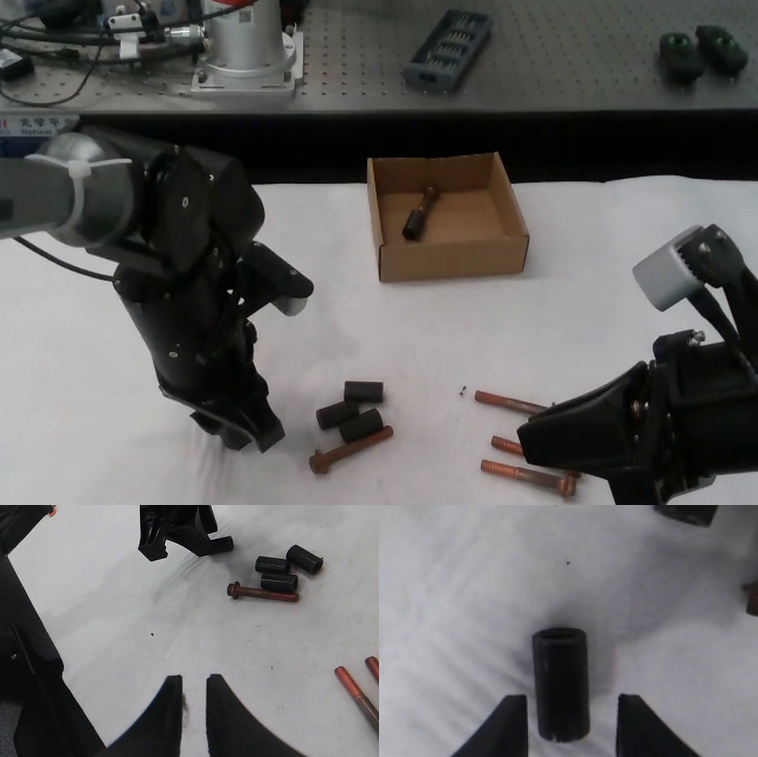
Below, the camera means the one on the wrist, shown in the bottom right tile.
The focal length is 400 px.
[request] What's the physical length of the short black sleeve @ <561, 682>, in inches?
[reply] Approximately 1.4 in.
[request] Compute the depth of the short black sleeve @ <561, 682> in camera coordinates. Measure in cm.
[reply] Approximately 12.5 cm.
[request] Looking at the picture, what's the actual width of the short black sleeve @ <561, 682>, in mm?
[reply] Approximately 17 mm.
